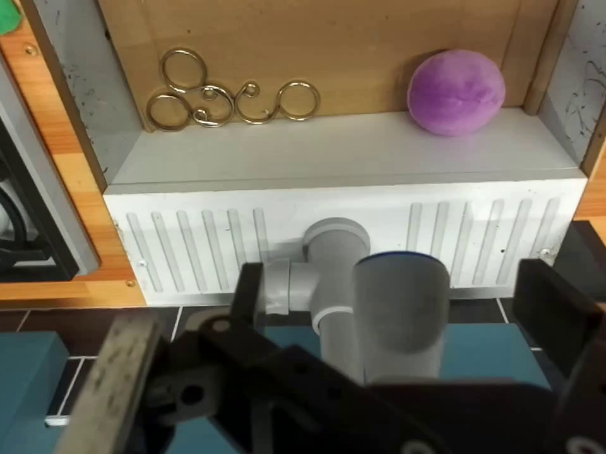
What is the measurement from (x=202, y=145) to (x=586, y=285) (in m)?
0.30

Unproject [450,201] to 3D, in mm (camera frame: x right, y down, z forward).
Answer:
(100, -17, 314)

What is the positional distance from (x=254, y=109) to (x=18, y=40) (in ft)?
0.57

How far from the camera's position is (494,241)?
0.33m

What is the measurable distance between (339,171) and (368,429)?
26.6cm

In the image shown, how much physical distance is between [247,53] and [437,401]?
1.060 ft

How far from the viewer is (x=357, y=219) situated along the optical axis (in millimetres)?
328

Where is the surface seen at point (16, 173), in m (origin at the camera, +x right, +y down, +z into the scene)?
(-0.179, -0.034, 0.293)

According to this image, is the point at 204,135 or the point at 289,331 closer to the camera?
the point at 289,331

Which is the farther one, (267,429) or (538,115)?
(538,115)

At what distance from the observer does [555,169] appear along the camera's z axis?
1.007ft

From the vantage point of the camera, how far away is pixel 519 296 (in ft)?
0.51

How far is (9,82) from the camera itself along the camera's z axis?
272 mm

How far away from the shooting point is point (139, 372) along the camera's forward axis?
9.6 centimetres

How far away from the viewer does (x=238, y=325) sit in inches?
4.52

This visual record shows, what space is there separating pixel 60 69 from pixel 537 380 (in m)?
0.34

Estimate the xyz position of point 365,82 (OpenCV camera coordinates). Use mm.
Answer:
(50, -115, 370)

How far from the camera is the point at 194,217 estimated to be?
33.6 cm

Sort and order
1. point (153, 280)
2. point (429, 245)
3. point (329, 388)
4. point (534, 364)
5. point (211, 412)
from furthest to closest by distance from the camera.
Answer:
point (153, 280) → point (429, 245) → point (534, 364) → point (211, 412) → point (329, 388)

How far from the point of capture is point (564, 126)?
321 millimetres

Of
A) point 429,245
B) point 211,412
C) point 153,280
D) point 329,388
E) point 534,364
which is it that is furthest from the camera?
point 153,280

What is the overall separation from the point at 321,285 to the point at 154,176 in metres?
0.15

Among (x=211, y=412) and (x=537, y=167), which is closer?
(x=211, y=412)
